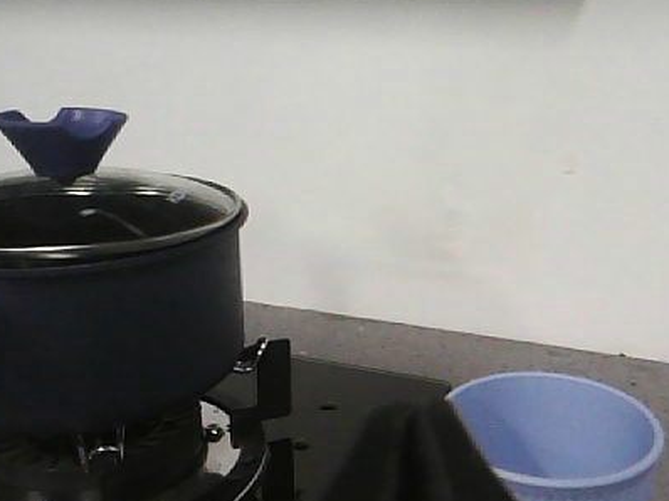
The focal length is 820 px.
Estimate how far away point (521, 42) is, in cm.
58.3
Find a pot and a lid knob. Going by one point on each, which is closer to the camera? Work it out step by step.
Pot: pixel (69, 300), depth ≈ 35.4 cm
Lid knob: pixel (63, 148), depth ≈ 40.8 cm
Comparison: 35.4 < 40.8
Closer: pot
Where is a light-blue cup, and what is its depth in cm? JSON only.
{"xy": [574, 446], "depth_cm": 34.3}
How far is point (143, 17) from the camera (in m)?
0.677
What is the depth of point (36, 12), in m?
0.710
